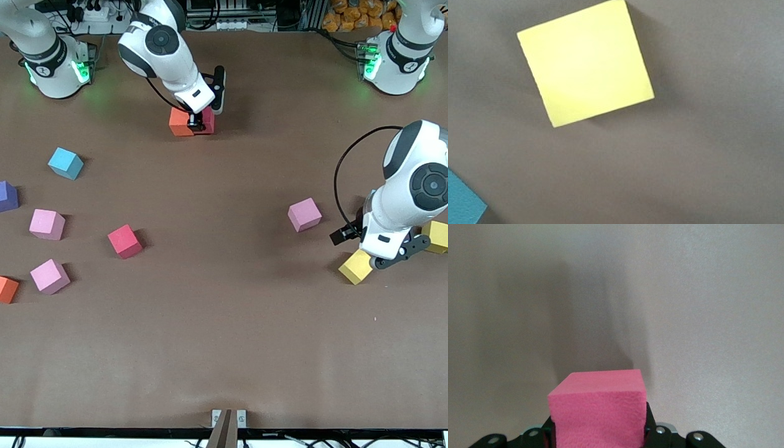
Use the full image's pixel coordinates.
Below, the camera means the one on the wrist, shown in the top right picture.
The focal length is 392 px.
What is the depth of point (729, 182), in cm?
30.5
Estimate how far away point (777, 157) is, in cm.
29.7
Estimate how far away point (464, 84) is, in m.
0.292
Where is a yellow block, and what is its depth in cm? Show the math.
Position in the image: (584, 62)
Endpoints: (534, 79), (639, 46)
Size in the image = √((639 - 534)² + (79 - 46)²) = 110 px
Real size ≈ 6.4 cm
Distance from the camera = focal length × real size / size in the image = 392 × 6.4 / 110 = 22.8 cm
